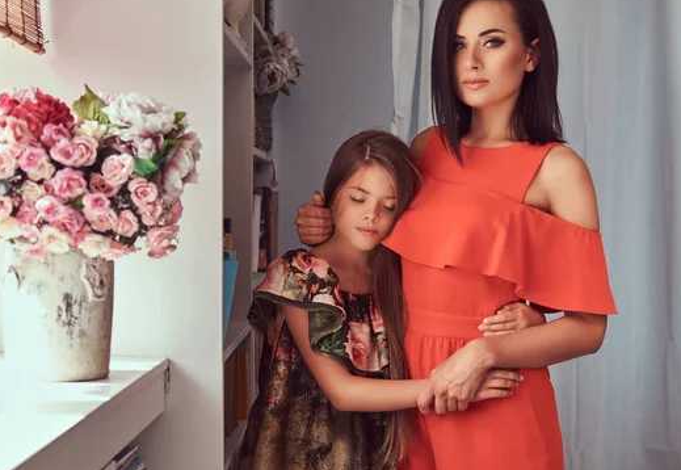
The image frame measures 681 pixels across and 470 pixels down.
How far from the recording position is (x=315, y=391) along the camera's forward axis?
150 centimetres

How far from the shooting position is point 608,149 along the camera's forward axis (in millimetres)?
2369

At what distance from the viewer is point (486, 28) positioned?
1476 millimetres

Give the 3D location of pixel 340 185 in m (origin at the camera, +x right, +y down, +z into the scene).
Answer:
(0.00, -0.10, 1.53)

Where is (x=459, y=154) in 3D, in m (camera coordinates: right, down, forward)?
(0.24, -0.16, 1.52)

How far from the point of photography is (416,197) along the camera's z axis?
150 centimetres

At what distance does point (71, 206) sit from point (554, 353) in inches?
34.9

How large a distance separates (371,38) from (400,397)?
4.76 feet

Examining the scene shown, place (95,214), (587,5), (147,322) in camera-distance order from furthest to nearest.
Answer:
(587,5) → (147,322) → (95,214)

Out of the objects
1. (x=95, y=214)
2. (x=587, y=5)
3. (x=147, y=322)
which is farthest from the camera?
(x=587, y=5)

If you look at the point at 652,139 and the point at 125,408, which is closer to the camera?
the point at 125,408

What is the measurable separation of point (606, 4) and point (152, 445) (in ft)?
6.02

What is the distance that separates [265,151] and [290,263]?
0.83 metres

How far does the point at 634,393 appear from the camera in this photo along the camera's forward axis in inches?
94.2

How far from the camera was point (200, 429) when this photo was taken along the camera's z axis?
139 centimetres

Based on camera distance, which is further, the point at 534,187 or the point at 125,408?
the point at 534,187

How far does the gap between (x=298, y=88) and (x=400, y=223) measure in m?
1.18

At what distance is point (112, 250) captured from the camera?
110 centimetres

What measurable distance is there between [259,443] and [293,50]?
1192 mm

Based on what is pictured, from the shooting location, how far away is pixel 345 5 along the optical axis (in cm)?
252

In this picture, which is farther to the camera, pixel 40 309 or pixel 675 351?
pixel 675 351

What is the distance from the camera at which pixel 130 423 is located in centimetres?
117

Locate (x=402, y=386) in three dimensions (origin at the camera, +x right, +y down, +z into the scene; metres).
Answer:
(0.11, 0.28, 1.41)
